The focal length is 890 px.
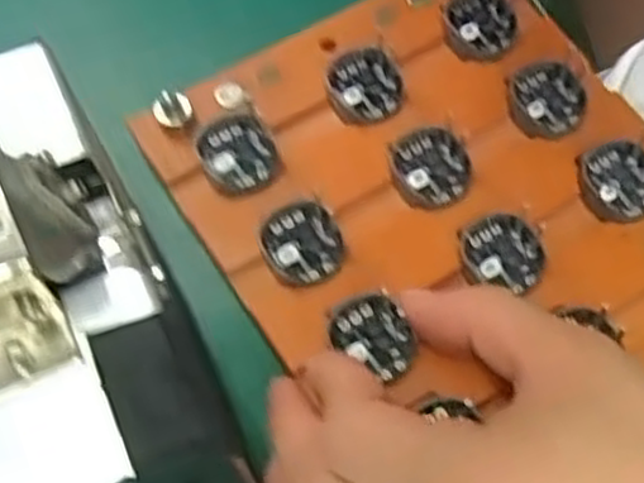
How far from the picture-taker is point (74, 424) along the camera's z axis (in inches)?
8.05

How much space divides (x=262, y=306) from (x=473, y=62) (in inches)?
4.60

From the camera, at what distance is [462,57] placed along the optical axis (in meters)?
0.321

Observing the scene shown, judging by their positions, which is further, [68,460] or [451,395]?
[451,395]

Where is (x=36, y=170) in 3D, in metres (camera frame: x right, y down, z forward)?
(-0.066, -0.017, 0.225)

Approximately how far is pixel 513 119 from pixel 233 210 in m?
0.101

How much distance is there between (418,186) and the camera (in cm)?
29.4

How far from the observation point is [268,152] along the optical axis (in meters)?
0.306

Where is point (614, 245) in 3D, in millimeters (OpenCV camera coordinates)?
(96, 1, 281)

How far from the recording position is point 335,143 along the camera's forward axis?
307 millimetres

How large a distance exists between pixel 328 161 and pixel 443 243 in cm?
4.9

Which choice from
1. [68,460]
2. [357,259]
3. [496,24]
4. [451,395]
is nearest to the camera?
[68,460]

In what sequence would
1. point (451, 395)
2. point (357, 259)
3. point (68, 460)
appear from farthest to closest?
point (357, 259) → point (451, 395) → point (68, 460)

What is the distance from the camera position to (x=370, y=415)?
22.5 centimetres

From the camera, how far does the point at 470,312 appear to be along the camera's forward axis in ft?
0.822

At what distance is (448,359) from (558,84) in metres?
0.110

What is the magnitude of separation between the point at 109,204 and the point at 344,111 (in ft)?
0.332

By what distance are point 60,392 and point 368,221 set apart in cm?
12.0

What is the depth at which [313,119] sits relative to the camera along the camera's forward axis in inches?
12.42

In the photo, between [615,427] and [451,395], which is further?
[451,395]

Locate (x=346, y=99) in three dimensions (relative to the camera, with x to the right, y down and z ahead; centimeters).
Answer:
(0.9, -4.9, 31.1)

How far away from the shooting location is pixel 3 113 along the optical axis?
25.3 centimetres

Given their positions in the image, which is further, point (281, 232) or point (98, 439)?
point (281, 232)
